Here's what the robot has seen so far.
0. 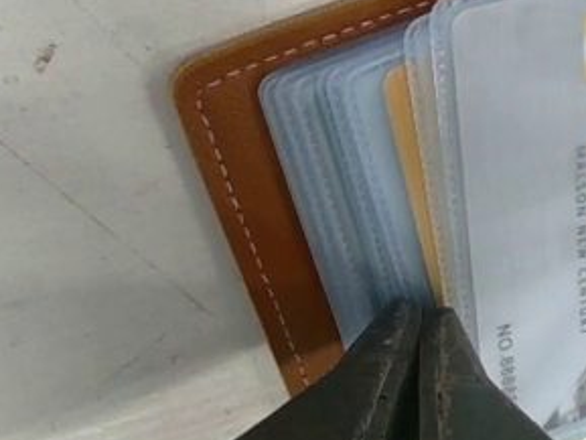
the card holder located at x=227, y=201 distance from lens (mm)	138
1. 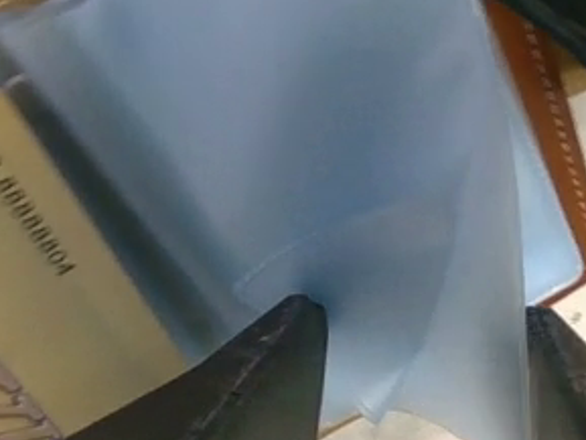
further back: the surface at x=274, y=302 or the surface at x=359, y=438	surface at x=359, y=438
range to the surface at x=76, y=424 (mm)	150
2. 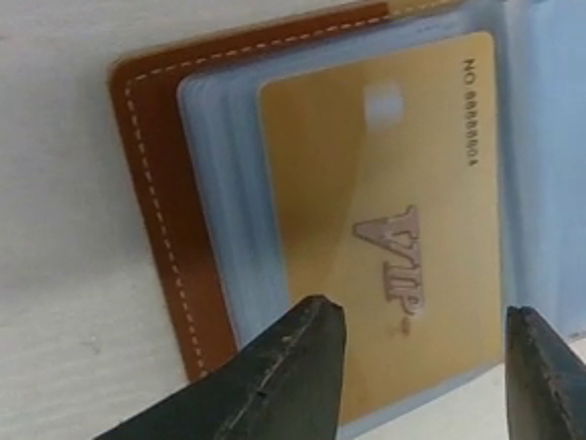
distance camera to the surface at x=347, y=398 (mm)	206
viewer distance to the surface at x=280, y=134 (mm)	175
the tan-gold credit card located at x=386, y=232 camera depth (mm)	193
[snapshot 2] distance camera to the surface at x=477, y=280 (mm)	208
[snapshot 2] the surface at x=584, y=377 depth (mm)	104
